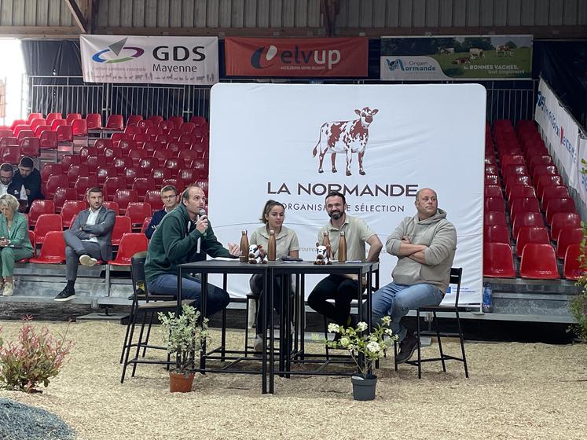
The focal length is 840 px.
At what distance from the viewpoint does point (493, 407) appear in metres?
4.87

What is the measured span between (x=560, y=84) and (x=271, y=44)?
550cm

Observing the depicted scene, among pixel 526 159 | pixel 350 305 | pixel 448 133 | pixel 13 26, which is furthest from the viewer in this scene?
pixel 13 26

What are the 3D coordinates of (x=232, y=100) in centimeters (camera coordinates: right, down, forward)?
(-59, -115, 812)

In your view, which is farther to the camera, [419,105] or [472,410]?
[419,105]

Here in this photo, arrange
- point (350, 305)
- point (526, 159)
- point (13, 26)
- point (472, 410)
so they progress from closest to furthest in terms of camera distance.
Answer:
point (472, 410) → point (350, 305) → point (526, 159) → point (13, 26)

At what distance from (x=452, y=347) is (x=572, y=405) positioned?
263 cm

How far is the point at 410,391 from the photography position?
5473 mm

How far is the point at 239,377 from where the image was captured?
6.02m

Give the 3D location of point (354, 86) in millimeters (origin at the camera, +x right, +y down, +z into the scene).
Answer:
(582, -1265, 8016)

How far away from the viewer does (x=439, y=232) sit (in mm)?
6152

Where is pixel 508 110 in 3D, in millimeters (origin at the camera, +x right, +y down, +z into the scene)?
(4091, -2083, 16031)

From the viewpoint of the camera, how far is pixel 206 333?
540cm

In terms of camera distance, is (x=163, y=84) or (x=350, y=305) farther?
(x=163, y=84)

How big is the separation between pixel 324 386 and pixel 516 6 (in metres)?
11.6

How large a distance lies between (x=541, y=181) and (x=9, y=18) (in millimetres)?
11069

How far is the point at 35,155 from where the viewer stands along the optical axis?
15.1m

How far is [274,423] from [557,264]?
5.72 metres

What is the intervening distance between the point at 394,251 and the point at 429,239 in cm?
28

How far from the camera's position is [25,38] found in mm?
16922

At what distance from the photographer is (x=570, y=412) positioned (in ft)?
15.7

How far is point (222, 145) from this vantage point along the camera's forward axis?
812 centimetres

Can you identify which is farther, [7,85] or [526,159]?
[7,85]
